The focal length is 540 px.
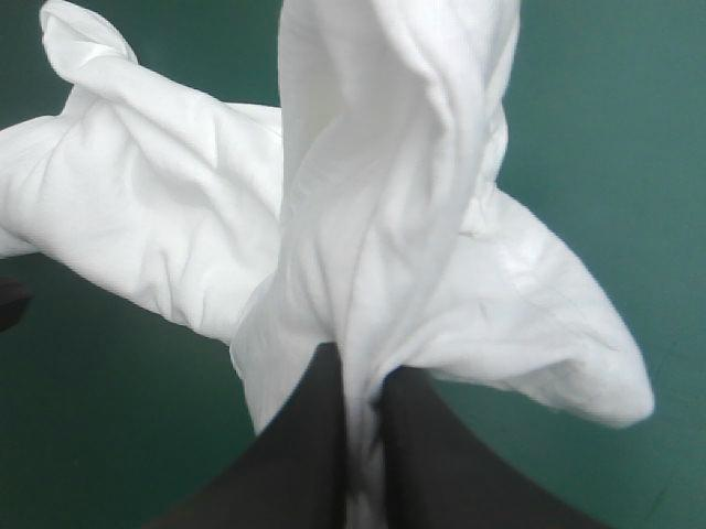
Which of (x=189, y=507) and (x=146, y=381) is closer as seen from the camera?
(x=189, y=507)

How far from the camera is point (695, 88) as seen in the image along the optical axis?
0.235 metres

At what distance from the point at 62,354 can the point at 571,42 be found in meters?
0.344

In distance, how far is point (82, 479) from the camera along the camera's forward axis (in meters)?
0.339

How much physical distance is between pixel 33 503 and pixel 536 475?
312mm

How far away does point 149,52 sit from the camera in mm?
340

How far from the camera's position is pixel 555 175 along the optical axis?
0.253m

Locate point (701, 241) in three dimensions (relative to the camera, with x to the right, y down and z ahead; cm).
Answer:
(14.7, 0.1, 23.2)

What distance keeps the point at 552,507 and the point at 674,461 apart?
0.696ft

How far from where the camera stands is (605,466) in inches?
9.42

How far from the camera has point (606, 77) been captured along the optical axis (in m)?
0.248

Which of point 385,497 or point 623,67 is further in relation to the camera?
point 623,67

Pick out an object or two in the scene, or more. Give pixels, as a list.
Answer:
- cloth (375, 198)

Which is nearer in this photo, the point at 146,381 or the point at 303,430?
the point at 303,430

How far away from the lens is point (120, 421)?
0.332 meters

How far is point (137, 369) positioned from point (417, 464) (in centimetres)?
29.5

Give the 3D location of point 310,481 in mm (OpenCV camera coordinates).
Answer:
(-5, 31, 70)

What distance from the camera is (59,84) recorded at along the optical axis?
36.5 centimetres
